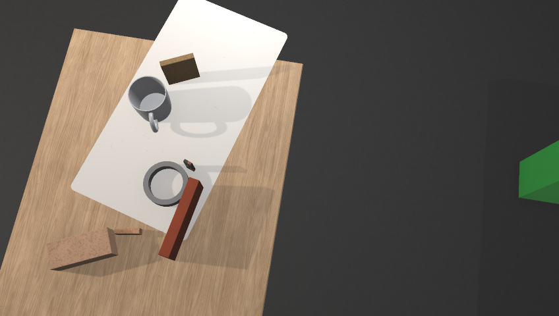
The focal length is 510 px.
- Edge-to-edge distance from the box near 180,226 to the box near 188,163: 29 mm
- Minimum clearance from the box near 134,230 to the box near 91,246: 6 mm
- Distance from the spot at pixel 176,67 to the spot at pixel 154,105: 114 mm
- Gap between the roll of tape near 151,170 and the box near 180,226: 6 mm
